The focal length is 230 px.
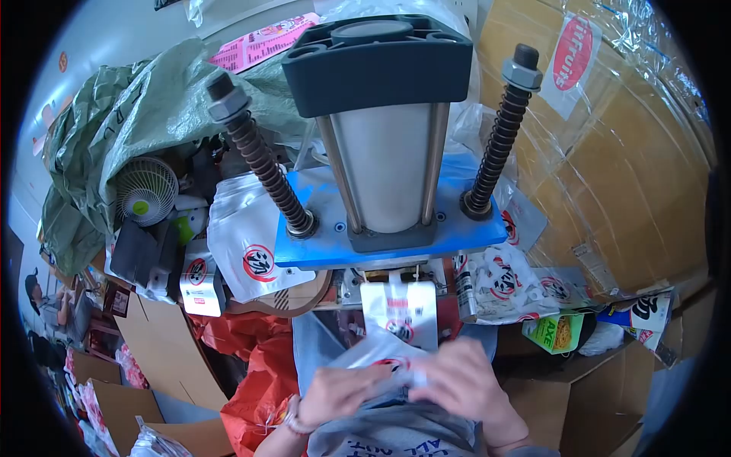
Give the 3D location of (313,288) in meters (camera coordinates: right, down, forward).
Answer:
(-0.107, 0.126, 0.438)

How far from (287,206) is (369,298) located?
24.6 cm

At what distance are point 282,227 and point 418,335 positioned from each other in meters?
0.28

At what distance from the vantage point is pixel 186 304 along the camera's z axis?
1.389 ft

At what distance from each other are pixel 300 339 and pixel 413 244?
16.47 inches

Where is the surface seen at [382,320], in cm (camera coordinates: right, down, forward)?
(2.5, 16.4, 37.6)

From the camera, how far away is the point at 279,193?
6.98 inches

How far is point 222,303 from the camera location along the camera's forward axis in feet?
1.40

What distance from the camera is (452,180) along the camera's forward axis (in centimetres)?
24.1

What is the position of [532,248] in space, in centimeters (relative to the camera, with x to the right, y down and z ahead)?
(25.9, 3.8, 30.0)

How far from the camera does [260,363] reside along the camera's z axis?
74.5cm

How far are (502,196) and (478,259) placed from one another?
153mm

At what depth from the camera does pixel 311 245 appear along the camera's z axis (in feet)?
0.72

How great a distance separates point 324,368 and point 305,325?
0.27 m

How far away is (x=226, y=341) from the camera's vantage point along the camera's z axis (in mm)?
814

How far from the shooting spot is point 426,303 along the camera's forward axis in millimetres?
341

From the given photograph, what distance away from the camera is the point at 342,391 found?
0.21m
